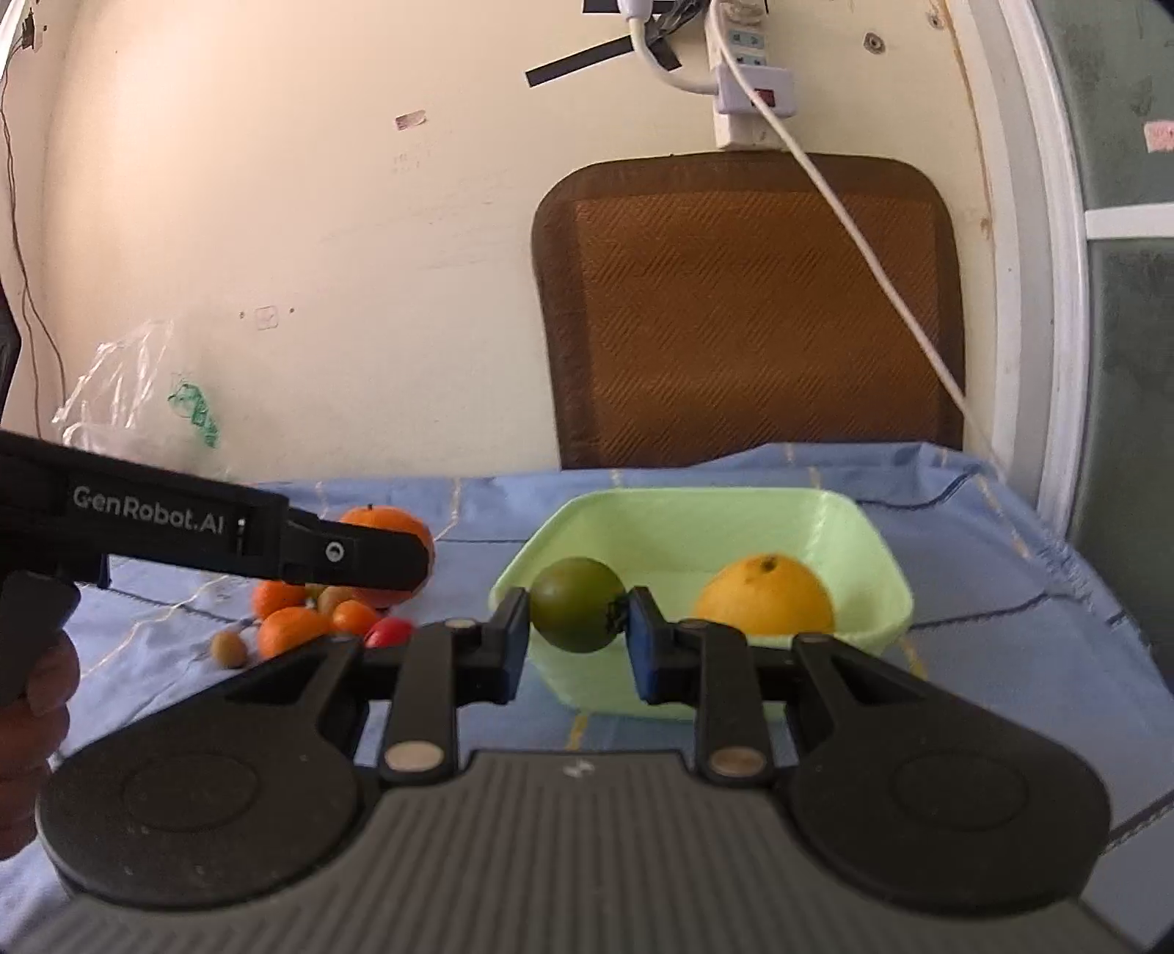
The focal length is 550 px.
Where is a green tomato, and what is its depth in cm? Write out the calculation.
Pixel: (576, 604)
Endpoints: (568, 652), (582, 556)
Span in the image = √((582 - 568)² + (652 - 556)²) = 97 px
Actual span ≈ 2.5 cm
Distance = focal length · actual span / span in the image = 550 · 2.5 / 97 = 14.2 cm
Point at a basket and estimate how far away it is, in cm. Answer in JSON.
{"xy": [740, 514], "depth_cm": 32.4}
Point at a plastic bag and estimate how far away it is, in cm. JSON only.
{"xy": [139, 397], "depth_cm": 50.1}
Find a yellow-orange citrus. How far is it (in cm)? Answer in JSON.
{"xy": [764, 596], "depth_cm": 19.8}
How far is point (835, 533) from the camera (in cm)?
28.5
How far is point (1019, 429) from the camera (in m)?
0.383
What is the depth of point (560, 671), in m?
0.208
